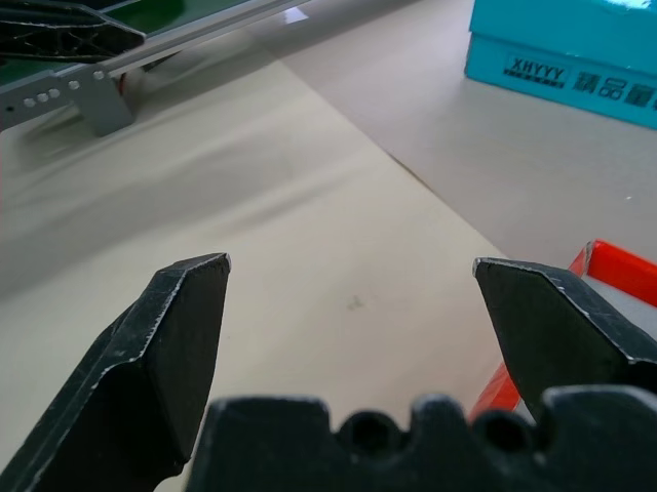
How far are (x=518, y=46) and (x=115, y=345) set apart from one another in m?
0.403

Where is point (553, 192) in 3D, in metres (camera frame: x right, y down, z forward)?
(0.174, -0.041, 0.305)

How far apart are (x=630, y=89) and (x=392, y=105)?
19.3 cm

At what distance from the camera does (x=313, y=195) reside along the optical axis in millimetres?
323

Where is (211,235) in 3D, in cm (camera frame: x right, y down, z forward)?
(-8.3, -0.8, 30.3)

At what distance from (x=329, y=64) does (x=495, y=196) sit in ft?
0.802

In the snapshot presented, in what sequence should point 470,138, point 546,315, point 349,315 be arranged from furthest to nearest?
1. point 470,138
2. point 349,315
3. point 546,315

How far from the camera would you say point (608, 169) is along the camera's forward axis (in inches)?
12.39

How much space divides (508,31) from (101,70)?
35.9cm

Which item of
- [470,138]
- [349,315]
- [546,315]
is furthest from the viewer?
[470,138]

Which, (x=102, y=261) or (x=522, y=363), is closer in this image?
(x=522, y=363)

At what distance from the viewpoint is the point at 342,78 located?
423 millimetres

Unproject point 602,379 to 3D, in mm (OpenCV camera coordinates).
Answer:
(43, 21, 62)

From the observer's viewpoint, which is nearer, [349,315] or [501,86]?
[349,315]

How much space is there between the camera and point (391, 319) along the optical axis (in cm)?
25.0

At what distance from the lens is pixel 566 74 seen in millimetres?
347

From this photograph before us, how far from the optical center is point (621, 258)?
173 mm

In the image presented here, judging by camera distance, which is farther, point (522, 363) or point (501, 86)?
point (501, 86)

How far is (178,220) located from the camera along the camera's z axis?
31.5 cm

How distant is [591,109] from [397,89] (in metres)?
0.173

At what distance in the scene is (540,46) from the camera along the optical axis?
13.43 inches

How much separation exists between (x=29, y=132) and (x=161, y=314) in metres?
0.447

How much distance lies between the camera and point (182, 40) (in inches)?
15.22
